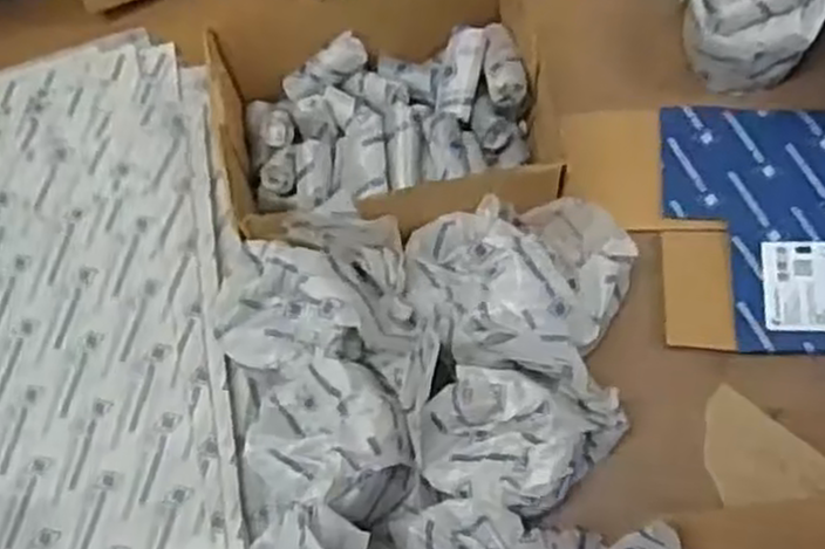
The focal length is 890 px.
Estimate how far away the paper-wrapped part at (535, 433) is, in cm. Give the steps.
Opposite edges: (420, 430), (626, 430)
True size ≈ 11.7 cm
Size in pixels = 626 − 420 = 206 px
Distance = focal length × true size ÷ size in pixels = 890 × 11.7 ÷ 206 = 50.5 cm
